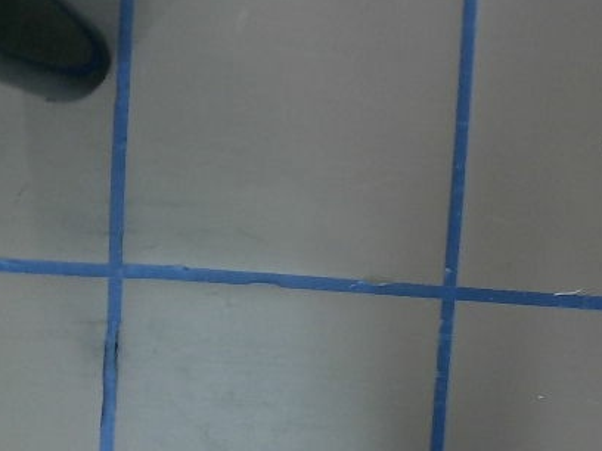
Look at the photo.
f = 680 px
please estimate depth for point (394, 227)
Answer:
It's about 488 mm away.
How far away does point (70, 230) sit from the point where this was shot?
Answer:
That's 500 mm.
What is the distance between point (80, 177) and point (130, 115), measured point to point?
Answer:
57 mm or so.
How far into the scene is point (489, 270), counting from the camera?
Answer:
It's roughly 484 mm from the lens.
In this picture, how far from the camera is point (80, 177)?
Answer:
Maybe 500 mm.
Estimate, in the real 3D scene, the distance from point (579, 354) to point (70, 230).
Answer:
Somewhere around 378 mm.
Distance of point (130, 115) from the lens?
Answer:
Its depth is about 498 mm.
